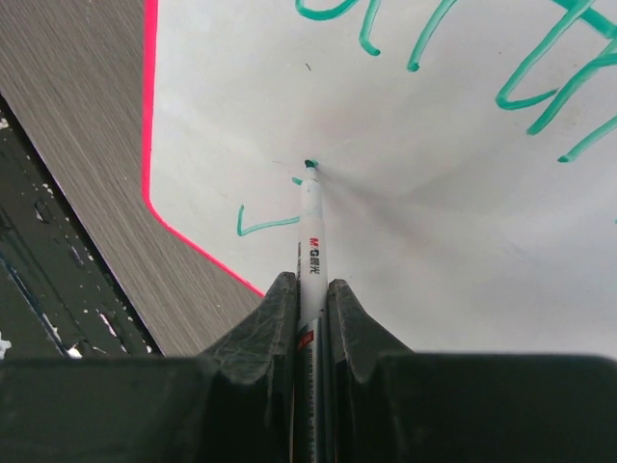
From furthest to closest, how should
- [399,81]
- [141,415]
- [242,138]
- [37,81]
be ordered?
[37,81], [242,138], [399,81], [141,415]

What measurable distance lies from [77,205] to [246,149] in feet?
0.619

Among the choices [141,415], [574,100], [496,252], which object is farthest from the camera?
[496,252]

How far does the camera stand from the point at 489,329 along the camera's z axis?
193mm

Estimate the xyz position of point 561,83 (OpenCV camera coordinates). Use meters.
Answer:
(0.068, -0.040, 0.109)

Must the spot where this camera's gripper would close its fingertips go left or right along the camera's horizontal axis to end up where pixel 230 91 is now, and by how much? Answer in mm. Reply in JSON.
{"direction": "left", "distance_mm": 33}

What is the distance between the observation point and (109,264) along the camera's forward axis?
31.6 cm

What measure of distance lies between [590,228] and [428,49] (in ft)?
0.256

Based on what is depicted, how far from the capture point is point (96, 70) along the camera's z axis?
302mm

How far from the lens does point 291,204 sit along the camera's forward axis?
0.202 meters

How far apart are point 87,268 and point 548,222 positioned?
30.7 centimetres

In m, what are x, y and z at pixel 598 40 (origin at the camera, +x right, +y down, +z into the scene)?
(0.071, -0.046, 0.099)

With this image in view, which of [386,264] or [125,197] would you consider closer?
[386,264]

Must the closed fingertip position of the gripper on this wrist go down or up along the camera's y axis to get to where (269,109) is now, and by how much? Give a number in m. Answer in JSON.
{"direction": "up", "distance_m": 0.068}

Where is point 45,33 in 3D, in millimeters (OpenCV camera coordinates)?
(-186, -140, 301)

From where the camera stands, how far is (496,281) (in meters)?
0.169

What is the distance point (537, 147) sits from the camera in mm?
124

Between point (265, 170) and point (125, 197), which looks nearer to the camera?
point (265, 170)

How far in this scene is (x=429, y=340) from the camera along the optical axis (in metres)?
0.225

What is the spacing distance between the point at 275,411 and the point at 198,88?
0.147 m

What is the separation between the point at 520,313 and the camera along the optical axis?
0.175 meters

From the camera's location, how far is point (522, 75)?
113 millimetres

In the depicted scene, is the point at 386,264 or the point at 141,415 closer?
the point at 141,415

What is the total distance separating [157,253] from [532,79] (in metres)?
0.271

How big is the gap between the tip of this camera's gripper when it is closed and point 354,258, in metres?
0.062

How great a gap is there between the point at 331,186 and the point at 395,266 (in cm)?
5.0

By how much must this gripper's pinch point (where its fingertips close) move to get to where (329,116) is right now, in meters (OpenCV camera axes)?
(0.006, -0.063, 0.006)
